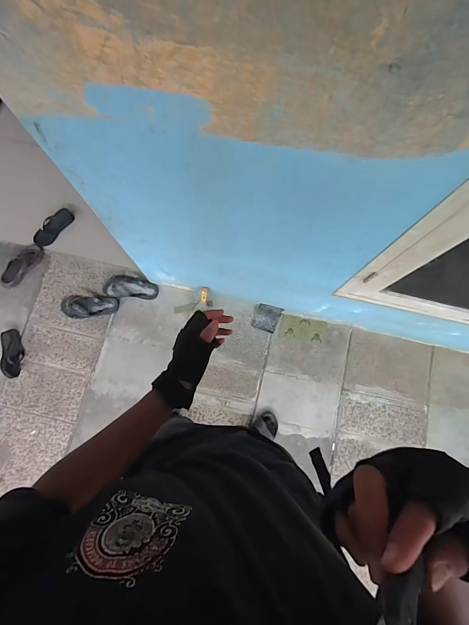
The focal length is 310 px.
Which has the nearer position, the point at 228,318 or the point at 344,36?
the point at 344,36

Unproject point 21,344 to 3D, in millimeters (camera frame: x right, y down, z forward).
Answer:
(-1088, 163, 1607)

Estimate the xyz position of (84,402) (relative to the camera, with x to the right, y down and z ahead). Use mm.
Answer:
(-746, 447, 1564)

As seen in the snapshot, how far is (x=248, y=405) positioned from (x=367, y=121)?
1327mm

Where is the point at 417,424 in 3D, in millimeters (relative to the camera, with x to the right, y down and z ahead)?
(901, 550, 1555)

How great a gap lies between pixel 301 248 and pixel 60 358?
52.62 inches

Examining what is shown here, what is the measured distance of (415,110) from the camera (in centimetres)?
42.6

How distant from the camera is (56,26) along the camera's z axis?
16.53 inches

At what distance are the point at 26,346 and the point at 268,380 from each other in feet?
4.081

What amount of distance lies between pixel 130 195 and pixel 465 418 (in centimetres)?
181.2

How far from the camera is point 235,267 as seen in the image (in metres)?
1.178

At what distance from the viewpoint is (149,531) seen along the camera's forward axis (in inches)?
9.95

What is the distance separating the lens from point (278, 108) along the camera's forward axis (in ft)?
1.542

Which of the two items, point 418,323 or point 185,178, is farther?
point 418,323

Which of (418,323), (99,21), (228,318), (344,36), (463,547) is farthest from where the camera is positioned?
(418,323)

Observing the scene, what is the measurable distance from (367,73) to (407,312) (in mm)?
1070

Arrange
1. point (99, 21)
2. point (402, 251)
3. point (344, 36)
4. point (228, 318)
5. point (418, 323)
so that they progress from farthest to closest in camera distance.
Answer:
point (418, 323) → point (402, 251) → point (228, 318) → point (99, 21) → point (344, 36)

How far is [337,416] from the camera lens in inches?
61.01

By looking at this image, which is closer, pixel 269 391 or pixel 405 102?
pixel 405 102

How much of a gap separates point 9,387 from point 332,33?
185.8cm

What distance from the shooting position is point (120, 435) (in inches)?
19.06

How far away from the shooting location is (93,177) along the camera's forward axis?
0.775 meters

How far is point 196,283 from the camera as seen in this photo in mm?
1489
